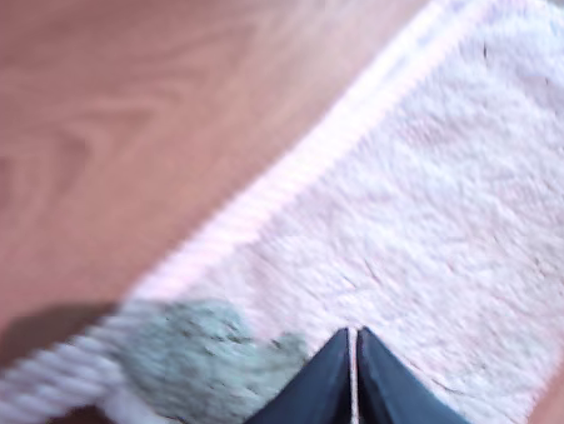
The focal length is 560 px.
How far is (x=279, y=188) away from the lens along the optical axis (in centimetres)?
24.2

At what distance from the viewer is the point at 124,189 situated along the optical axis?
23.8 centimetres

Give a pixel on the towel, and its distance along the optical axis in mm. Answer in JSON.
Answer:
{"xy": [463, 204], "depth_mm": 245}

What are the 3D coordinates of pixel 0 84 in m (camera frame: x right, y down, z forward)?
(-0.121, -0.055, 0.259)

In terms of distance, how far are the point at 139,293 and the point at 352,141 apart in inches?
4.46

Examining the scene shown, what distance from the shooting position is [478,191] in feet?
0.82

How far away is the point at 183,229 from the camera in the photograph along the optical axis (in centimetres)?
23.2

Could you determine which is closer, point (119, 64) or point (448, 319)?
point (448, 319)

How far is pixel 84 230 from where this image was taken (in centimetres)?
22.8

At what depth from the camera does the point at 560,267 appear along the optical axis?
0.765 ft

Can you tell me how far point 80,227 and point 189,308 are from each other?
0.06 metres

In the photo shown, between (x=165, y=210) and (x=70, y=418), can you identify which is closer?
(x=70, y=418)

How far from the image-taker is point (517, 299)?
0.22 metres

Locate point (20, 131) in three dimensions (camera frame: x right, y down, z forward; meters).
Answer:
(-0.108, -0.033, 0.247)

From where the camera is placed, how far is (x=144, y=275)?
22.1 cm

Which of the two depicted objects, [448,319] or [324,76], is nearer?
[448,319]

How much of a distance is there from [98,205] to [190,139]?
0.05 m
